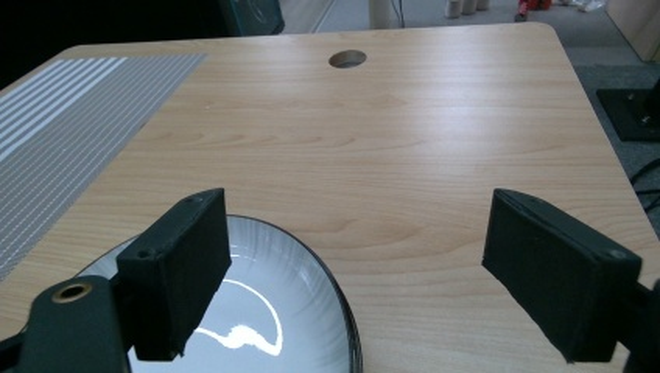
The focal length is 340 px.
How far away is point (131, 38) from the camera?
1152 millimetres

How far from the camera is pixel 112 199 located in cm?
31.9

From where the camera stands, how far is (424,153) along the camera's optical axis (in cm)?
30.1

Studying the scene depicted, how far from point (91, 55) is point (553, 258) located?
730 mm

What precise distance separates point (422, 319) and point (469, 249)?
0.061 meters

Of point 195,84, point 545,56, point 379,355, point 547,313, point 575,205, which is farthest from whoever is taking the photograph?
point 195,84

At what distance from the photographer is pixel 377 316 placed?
0.691 feet

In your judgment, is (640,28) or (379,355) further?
(640,28)

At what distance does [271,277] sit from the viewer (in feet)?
0.684

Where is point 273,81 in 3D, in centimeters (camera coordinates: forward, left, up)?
(42.8, 7.1, 13.3)

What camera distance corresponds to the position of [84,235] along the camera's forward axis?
0.293 metres

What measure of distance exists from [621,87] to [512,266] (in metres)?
1.716

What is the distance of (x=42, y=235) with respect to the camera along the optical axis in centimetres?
29.9

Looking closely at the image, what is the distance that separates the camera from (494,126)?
0.311 m

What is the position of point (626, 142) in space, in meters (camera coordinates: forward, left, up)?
(1.108, -0.981, 0.145)

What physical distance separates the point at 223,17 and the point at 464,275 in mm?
1502

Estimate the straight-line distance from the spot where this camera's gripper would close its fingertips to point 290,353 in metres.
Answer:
0.117

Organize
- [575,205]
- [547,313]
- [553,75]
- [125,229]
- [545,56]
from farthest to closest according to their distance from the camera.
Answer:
1. [545,56]
2. [553,75]
3. [125,229]
4. [575,205]
5. [547,313]

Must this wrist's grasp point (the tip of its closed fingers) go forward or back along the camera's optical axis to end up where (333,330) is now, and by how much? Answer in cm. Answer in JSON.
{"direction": "forward", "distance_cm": 5.8}

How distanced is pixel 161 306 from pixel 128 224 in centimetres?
27.2

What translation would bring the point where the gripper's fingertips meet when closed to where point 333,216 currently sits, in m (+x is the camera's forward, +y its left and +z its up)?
(0.156, 0.005, -0.018)

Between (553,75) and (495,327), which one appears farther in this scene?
(553,75)

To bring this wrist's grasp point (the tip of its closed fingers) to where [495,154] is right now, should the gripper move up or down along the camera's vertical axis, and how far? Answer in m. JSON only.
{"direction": "up", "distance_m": 0.033}

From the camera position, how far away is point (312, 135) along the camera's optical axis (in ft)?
1.119

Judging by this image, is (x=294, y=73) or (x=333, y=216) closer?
(x=333, y=216)

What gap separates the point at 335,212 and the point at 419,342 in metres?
0.113

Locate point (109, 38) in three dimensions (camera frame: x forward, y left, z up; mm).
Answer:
(1099, 719, 486)
